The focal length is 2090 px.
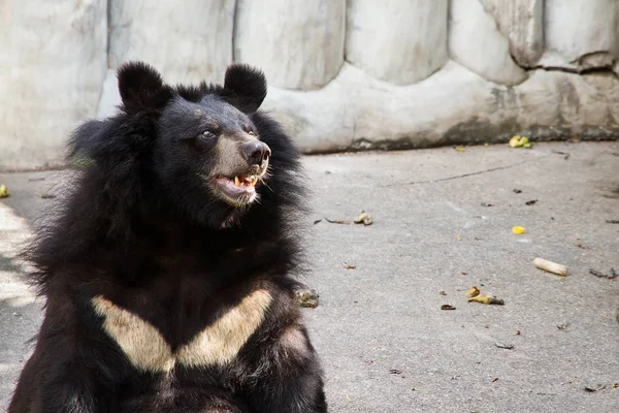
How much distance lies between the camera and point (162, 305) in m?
6.80

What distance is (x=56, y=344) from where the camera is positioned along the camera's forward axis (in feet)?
21.3

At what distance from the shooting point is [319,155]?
1647cm

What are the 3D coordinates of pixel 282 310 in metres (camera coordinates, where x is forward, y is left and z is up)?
(6.96, 0.09, -0.34)

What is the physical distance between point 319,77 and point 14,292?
626 cm

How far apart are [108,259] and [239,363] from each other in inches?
22.4

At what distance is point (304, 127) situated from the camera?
53.3 ft

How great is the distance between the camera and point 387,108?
16828 millimetres

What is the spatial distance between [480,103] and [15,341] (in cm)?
823

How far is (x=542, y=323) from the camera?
10547mm

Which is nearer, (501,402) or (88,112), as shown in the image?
(501,402)

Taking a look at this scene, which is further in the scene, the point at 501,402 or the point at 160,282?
the point at 501,402

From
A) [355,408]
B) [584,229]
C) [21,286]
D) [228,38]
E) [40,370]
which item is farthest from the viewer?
[228,38]

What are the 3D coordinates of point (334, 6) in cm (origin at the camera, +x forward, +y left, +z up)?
(1652, -20, 157)

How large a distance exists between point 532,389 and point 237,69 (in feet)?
7.60

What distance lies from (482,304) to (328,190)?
12.1ft

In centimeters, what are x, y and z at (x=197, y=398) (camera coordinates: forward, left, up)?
(689, 37, -63)

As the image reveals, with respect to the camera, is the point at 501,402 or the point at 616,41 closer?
the point at 501,402

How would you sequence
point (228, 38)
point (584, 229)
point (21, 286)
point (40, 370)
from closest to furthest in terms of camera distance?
1. point (40, 370)
2. point (21, 286)
3. point (584, 229)
4. point (228, 38)

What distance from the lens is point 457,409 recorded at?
858 cm

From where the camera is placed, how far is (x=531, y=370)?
9.44 metres

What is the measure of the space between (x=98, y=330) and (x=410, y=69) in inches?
424

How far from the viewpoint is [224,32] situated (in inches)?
628
